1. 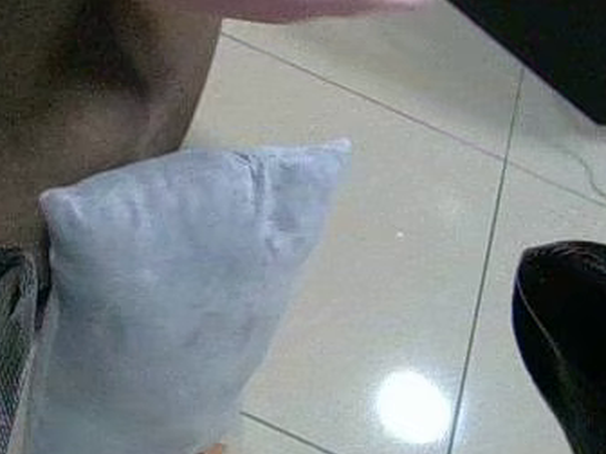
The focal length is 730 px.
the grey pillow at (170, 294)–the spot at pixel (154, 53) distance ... 0.202 metres.
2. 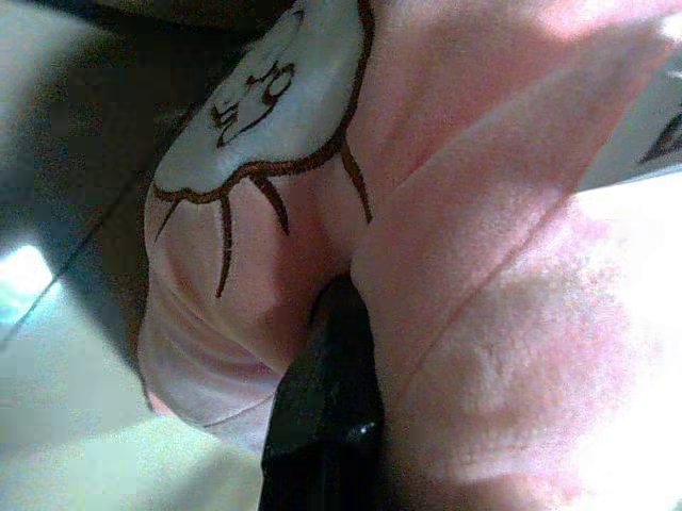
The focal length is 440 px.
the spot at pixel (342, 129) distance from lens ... 0.088 metres.
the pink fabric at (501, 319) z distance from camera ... 0.056 metres.
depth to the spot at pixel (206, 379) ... 0.152 metres.
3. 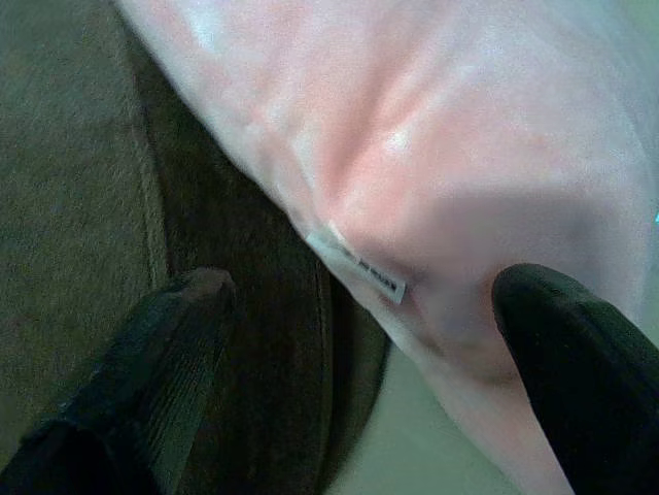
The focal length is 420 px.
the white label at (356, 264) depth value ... 0.124 metres.
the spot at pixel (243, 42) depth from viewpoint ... 0.123 metres.
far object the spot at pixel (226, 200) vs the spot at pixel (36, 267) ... The spot at pixel (226, 200).
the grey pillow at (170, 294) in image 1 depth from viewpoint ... 0.508 metres.
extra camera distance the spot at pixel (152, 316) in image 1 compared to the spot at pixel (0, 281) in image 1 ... 0.413 metres.
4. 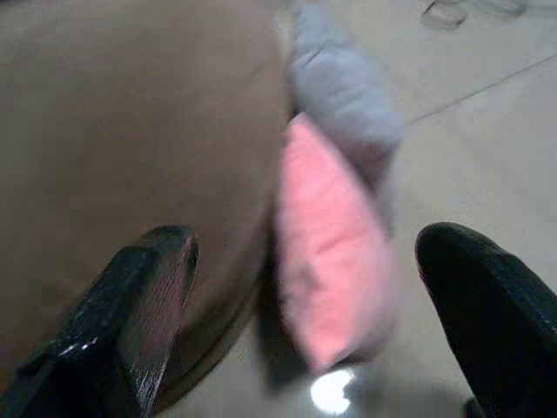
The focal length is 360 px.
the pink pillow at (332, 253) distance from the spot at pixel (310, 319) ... 0.068 metres.
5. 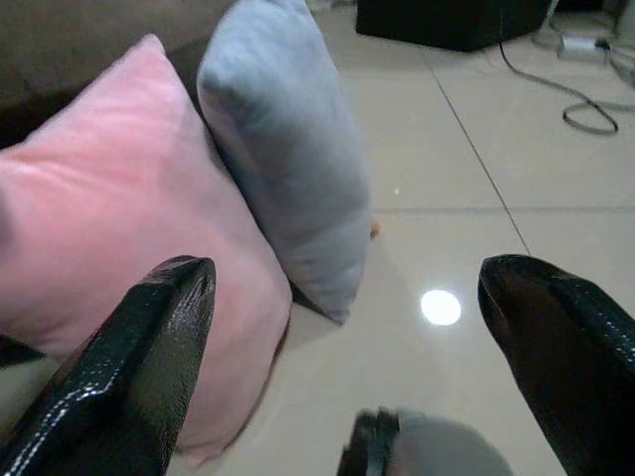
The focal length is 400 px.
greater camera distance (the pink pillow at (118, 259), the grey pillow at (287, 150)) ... The grey pillow.
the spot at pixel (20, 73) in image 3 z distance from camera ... 0.130 metres.
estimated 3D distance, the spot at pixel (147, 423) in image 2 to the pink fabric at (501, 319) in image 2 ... 0.326 metres.
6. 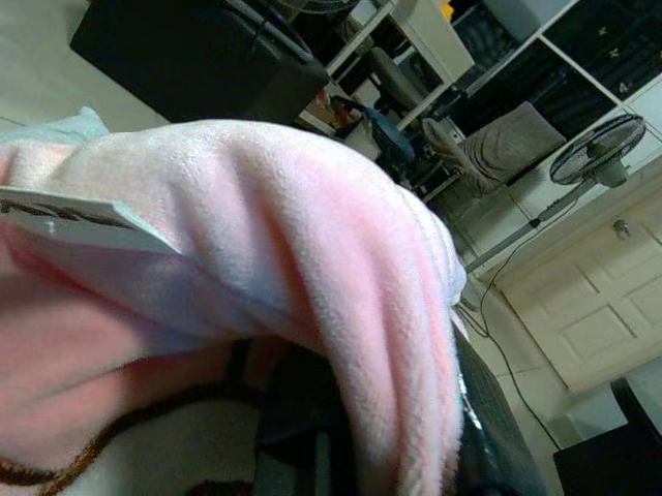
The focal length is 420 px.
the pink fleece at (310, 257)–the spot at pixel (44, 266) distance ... 0.051 metres.
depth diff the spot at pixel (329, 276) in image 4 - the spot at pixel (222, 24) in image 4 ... -0.121 metres.
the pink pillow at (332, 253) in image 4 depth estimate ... 0.358 metres.
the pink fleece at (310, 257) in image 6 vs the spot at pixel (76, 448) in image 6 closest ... The pink fleece at (310, 257) in image 6.
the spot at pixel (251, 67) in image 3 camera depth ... 0.125 metres.
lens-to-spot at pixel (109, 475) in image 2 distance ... 0.302 metres.
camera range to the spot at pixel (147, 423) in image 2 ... 0.314 metres.
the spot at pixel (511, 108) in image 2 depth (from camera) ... 0.061 metres.
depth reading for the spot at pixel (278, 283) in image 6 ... 0.065 metres.
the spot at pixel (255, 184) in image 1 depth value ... 0.551 metres.
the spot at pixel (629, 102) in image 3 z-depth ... 0.127 metres.
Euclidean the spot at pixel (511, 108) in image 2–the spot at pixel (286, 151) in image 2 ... 0.050 metres.
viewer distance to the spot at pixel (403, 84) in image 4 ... 0.948 metres.
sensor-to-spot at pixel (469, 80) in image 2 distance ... 0.070 metres.
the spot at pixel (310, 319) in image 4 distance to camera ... 0.331 metres.
